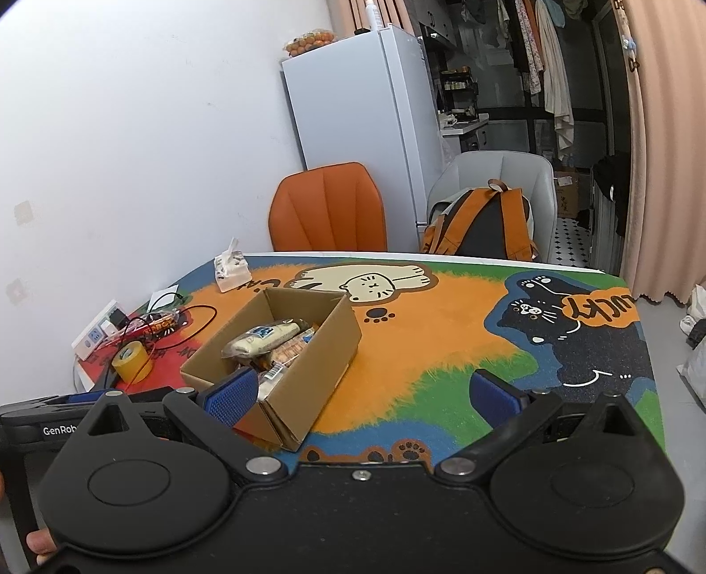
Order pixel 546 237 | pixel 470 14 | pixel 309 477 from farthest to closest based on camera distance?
pixel 470 14
pixel 546 237
pixel 309 477

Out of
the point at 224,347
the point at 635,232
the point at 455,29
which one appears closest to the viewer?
the point at 224,347

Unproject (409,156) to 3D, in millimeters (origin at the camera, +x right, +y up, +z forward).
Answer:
(220, 517, 1235)

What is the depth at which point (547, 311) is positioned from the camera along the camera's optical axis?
0.478m

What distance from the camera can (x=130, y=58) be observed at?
69.0cm

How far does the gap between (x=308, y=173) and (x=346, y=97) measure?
1.217ft

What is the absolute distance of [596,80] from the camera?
2012 millimetres

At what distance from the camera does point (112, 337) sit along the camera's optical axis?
625 millimetres

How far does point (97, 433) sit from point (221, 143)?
1.250m

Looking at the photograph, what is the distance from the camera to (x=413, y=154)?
1225 mm

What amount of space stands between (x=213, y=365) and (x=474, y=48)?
3.607m

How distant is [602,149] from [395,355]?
3.322 meters

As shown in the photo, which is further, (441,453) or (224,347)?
(224,347)

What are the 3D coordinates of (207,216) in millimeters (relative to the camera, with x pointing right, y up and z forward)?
(-519, 251, 1085)

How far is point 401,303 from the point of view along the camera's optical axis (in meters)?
0.595

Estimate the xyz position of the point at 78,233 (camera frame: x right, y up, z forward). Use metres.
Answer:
(-0.775, 0.153, 0.690)

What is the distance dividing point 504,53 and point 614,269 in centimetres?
242.9

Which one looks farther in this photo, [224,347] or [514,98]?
[514,98]

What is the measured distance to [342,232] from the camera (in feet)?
4.501

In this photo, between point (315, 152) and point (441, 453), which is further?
point (315, 152)

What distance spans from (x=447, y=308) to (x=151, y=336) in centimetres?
63.7

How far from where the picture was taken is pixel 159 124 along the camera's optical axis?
85.7cm

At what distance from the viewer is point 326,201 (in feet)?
4.454
